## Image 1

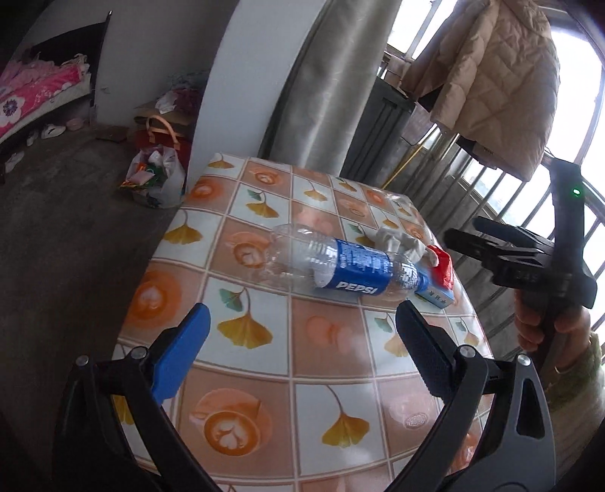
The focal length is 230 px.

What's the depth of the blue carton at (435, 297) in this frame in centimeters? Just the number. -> 34.4
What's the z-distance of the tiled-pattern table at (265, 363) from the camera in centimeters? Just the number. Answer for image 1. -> 18.7
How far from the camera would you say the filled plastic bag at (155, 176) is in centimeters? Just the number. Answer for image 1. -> 85.3
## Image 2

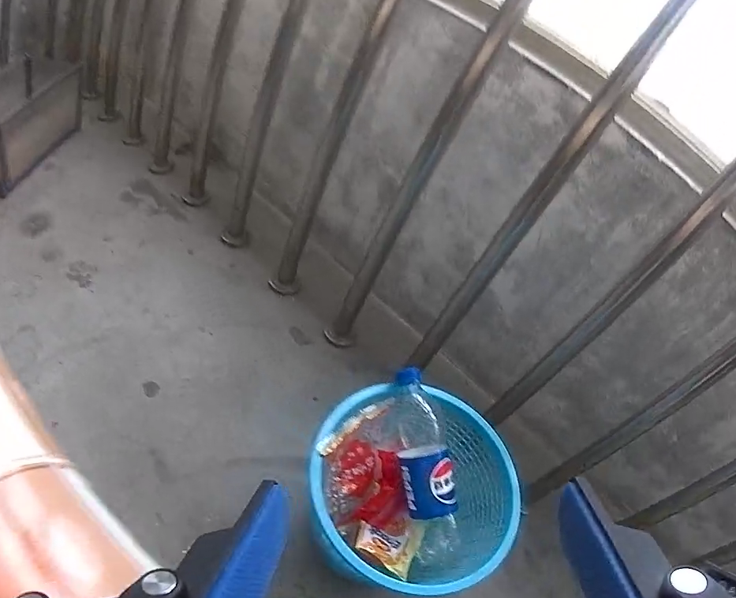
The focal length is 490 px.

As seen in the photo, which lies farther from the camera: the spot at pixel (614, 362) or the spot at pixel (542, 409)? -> spot at pixel (542, 409)
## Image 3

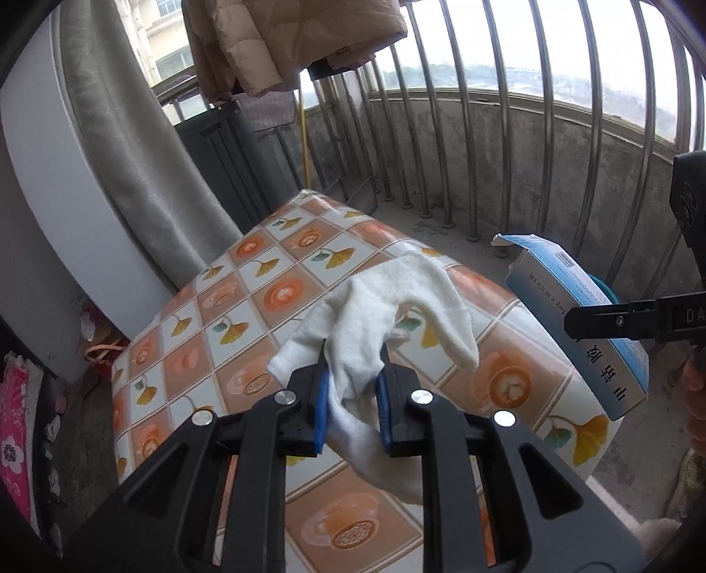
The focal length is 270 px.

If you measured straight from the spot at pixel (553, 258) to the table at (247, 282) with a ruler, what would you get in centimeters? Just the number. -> 43.1
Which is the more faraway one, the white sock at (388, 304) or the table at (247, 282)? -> table
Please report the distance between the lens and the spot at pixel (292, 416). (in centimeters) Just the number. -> 7.0
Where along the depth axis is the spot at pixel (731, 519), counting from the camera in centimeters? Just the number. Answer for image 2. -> 62.1
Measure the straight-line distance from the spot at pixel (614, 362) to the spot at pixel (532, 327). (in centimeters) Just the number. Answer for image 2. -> 15.1
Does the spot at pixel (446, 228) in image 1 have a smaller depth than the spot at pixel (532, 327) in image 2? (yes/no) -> No
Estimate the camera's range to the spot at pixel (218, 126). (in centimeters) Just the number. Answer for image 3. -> 69.1
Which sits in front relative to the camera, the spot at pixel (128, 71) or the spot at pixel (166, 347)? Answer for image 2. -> spot at pixel (166, 347)
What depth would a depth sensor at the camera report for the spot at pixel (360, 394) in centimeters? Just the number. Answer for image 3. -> 8.9
